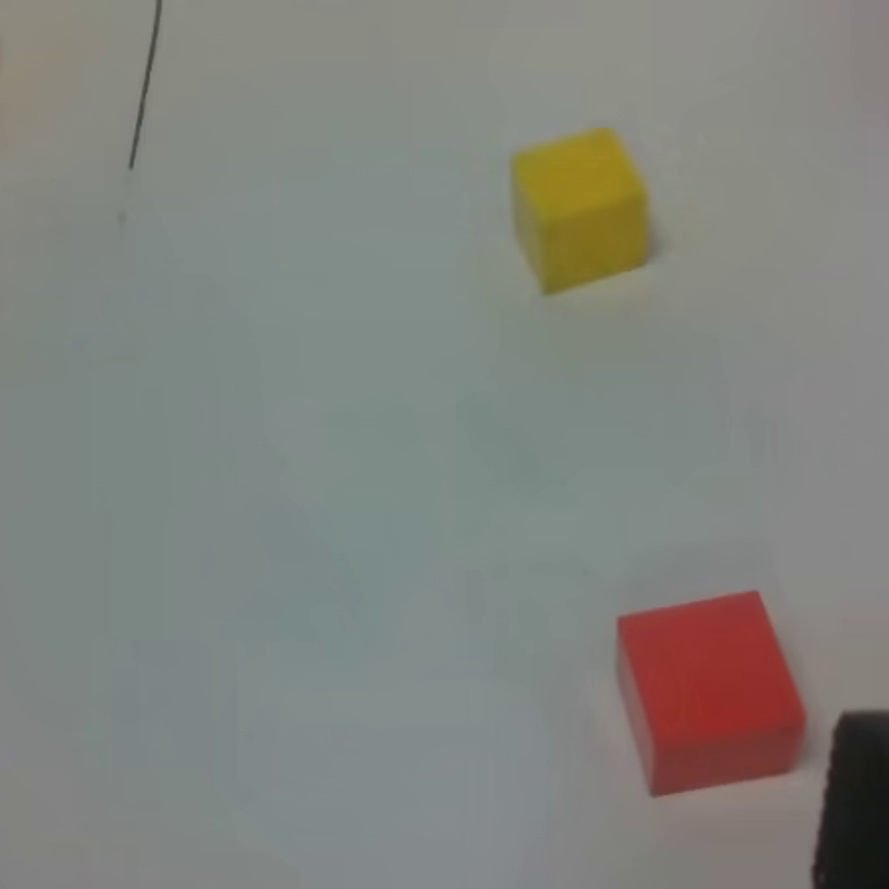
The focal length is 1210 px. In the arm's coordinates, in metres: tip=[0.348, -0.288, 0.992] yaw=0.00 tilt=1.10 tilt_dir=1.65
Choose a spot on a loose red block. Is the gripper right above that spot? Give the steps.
Loose red block: at (708, 690)
Going straight down, the gripper lands: below the picture
Offset right in the picture ≈ 0.074 m
Offset up in the picture ≈ 0.102 m
Picture right, in the arm's axes = (cos(yaw), sin(yaw)) = (cos(0.00), sin(0.00)) = (1.000, 0.000)
Picture up, in the arm's axes = (-sin(yaw), cos(yaw)) = (0.000, 1.000)
Move = offset right × picture right + offset up × picture up = 0.074 × (1.000, 0.000) + 0.102 × (0.000, 1.000) = (0.074, 0.102) m
New position = tip + move = (0.348, -0.288) + (0.074, 0.102) = (0.422, -0.186) m
Distance to move = √(0.074² + 0.102²) = 0.126 m
Lined up (within 0.02 m)? 0.126 ≥ 0.02, so no
